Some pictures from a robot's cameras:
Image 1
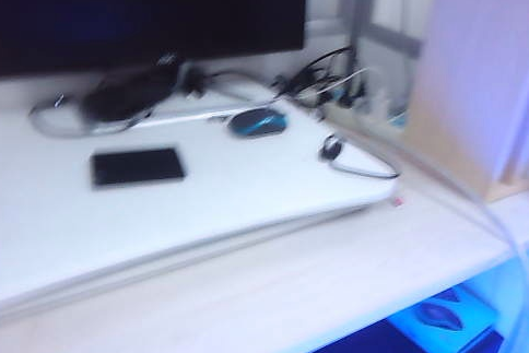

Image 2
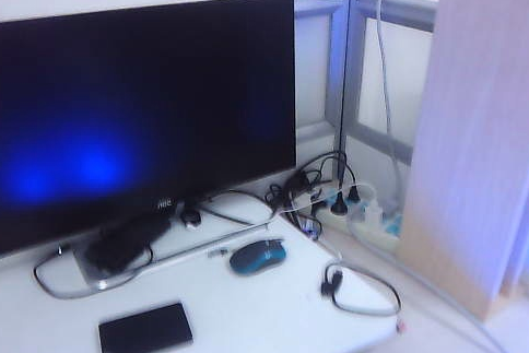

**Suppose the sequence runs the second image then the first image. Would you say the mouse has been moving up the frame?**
yes

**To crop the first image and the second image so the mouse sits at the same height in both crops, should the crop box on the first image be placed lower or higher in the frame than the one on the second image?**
higher

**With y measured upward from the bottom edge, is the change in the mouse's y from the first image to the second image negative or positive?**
negative

